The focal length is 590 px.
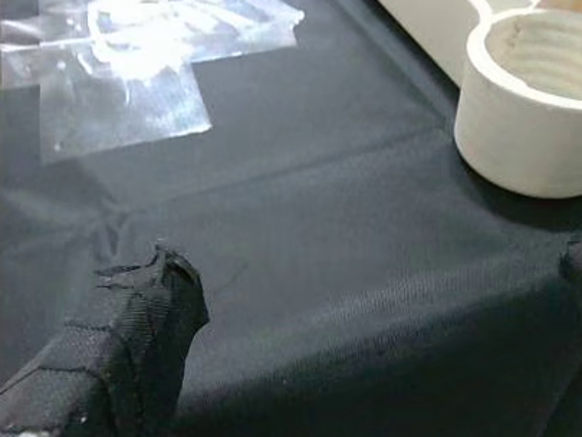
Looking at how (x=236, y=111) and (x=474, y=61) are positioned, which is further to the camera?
(x=236, y=111)

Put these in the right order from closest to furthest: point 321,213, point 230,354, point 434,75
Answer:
point 230,354, point 321,213, point 434,75

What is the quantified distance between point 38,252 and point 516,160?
161 mm

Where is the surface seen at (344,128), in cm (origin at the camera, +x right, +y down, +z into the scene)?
(2.2, -3.6, 23.6)

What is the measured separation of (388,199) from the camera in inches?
8.13

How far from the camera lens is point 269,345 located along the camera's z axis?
6.61 inches

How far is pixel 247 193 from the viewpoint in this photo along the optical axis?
21.3 cm

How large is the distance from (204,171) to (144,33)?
10.9cm

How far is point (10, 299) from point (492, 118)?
0.535 feet

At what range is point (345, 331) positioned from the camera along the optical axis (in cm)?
17.0

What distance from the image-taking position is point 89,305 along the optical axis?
8.0 centimetres

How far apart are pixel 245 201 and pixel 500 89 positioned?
0.311 feet

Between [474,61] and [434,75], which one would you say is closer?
[474,61]

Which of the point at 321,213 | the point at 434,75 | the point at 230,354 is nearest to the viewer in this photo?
the point at 230,354

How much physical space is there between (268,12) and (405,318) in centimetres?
19.5

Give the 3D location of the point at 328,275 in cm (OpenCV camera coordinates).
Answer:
(1.2, 1.8, 18.6)

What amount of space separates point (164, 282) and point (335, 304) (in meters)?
0.095

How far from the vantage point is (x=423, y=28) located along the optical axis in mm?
265

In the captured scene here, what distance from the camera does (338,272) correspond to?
0.186 meters

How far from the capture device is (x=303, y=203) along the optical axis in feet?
0.683

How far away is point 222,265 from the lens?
190mm

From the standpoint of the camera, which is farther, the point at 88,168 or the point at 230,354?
the point at 88,168

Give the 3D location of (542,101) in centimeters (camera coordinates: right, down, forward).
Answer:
(8.0, -3.7, 18.0)
